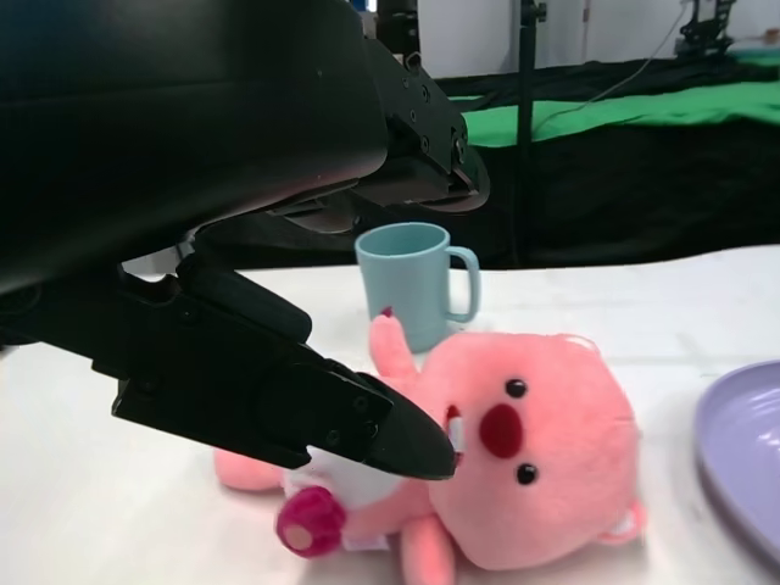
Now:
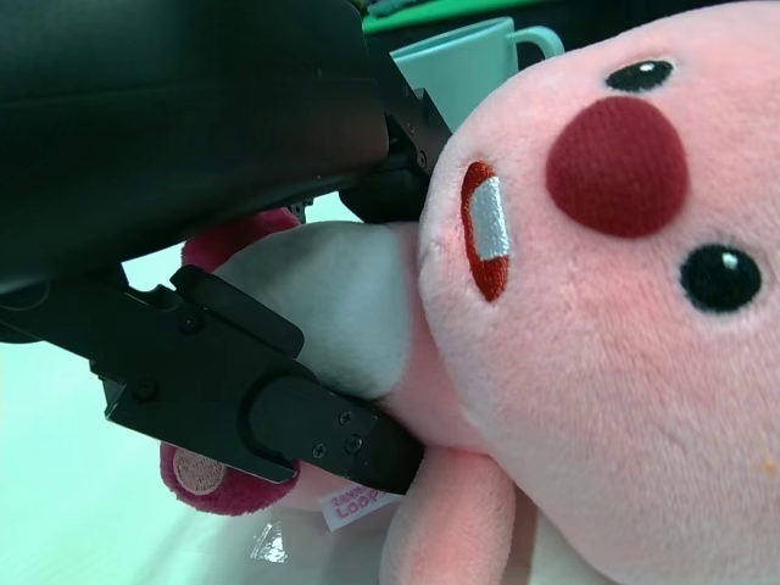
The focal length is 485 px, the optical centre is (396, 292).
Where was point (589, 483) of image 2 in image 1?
[487, 529]
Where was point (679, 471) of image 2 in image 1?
[515, 525]
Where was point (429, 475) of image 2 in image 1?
[421, 527]
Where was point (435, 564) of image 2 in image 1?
[425, 564]
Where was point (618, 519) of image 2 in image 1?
[496, 542]
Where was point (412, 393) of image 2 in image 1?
[417, 491]
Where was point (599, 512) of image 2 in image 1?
[489, 540]
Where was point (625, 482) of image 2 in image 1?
[499, 529]
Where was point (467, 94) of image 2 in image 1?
[419, 281]
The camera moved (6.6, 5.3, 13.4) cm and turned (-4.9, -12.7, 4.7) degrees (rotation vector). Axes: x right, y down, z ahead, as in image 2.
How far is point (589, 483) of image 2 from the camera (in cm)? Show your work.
Same point in image 1: (487, 529)
Lens distortion: small
Without the rotation = (487, 529) rotated by (4.9, 12.7, -4.7) degrees = (618, 482)
Parallax in x = 618 - 589 = 29 px
Pixels from centre = 618 - 396 = 222 px
Depth = (focal length · move right - pixels from centre · move ahead) / parallax = (485 · 6.6 - 222 · 13.4) / 29 = (3201 - 2974.8) / 29 = 226.2 / 29 = 7.8 cm
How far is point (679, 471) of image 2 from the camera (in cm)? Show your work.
Same point in image 1: (515, 525)
Lens distortion: small
Without the rotation = (515, 525) rotated by (4.9, 12.7, -4.7) degrees = (649, 478)
Parallax in x = 649 - 679 = -30 px
Pixels from centre = 649 - 396 = 253 px
Depth = (focal length · move right - pixels from centre · move ahead) / parallax = (485 · 6.6 - 253 · 13.4) / (-30) = (3201 - 3390.2) / (-30) = -189.2 / (-30) = 6.3 cm
